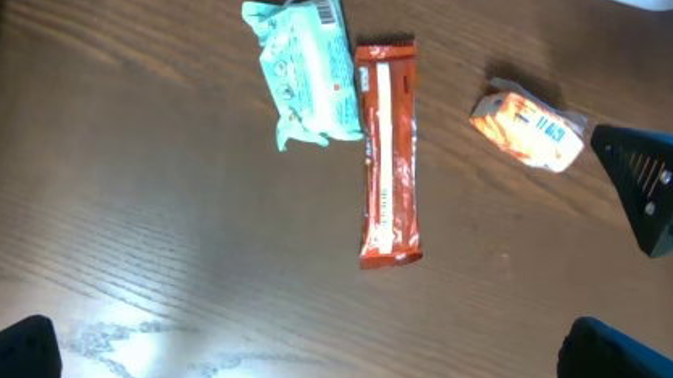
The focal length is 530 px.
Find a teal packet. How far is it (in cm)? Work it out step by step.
Pixel: (297, 28)
Opposite edges: (265, 75), (351, 59)
Size in the image = √((351 − 265)² + (75 − 59)²) = 87 px
Real size ≈ 6.7 cm
Distance from the camera = focal length × real size / size in the image = 530 × 6.7 / 87 = 40.8 cm
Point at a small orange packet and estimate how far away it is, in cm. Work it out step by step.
Pixel: (388, 62)
Opposite edges: (384, 46), (391, 266)
Size in the image = √((391 − 384)² + (266 − 46)²) = 220 px
Real size ≈ 17.7 cm
Distance from the camera = focal length × real size / size in the image = 530 × 17.7 / 220 = 42.6 cm
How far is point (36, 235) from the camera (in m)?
0.410
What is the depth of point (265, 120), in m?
0.425
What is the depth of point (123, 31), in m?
0.409
